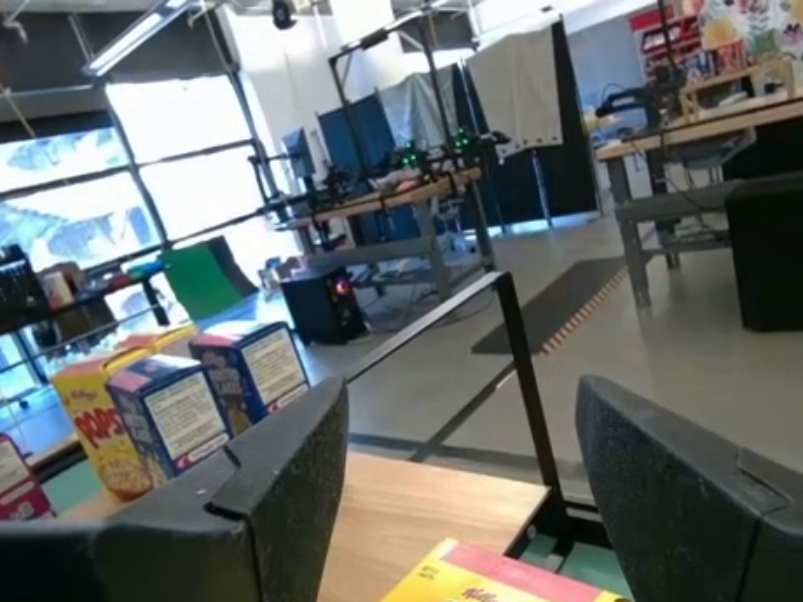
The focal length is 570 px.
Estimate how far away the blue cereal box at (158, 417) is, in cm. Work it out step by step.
True span ~ 6.1 cm
Edge pixels: (128, 433), (210, 391)
Span in the image = sqrt((210 - 128)**2 + (433 - 391)**2) = 92 px
Distance = focal length * true span / span in the image = 570 * 6.1 / 92 = 37.8 cm
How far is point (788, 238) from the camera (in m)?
2.093
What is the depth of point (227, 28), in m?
4.576
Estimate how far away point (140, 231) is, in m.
4.537
